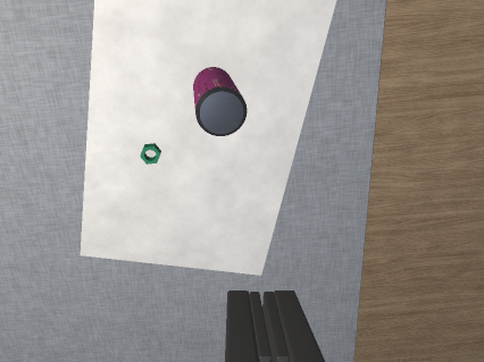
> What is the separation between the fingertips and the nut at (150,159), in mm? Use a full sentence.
The distance separating the nut at (150,159) from the fingertips is 444 mm.
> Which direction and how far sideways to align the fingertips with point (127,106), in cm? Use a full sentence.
To be in line with point (127,106), the fingertips should slide 11.5 cm to the left.
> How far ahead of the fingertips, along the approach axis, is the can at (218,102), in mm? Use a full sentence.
Projected onto the approach axis, the distance from the fingertips to the can at (218,102) comes to 291 mm.
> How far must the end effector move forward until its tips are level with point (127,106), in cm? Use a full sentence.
The along-axis distance from the fingertips to point (127,106) works out to 42.0 cm.
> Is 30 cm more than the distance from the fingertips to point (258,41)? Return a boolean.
False
